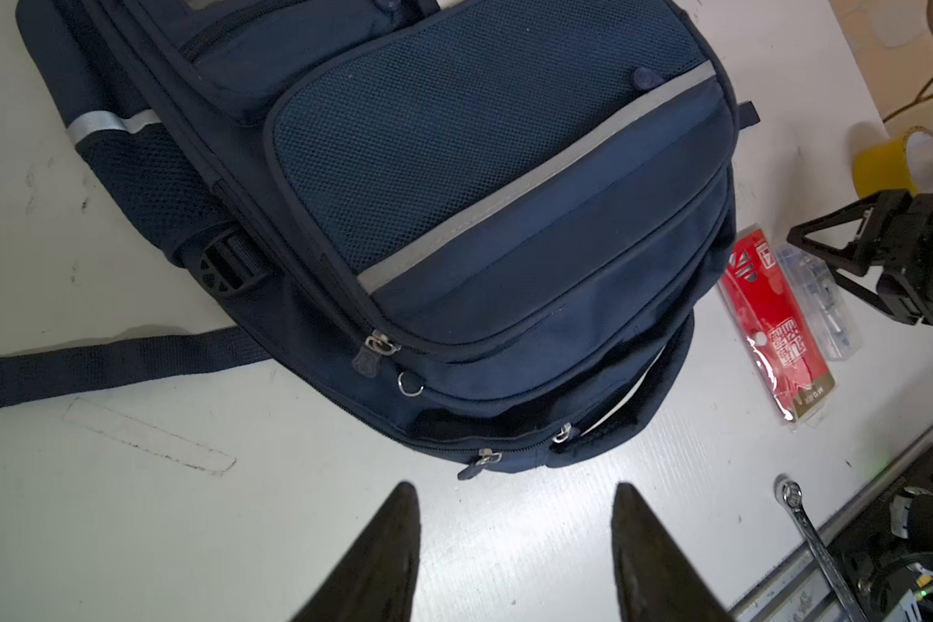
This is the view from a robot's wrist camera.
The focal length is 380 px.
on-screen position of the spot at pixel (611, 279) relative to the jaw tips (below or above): Above.
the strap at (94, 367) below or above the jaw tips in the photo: Above.
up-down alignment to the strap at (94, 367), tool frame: Down: 4.7 cm.
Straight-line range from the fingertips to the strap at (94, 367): 26.7 cm.
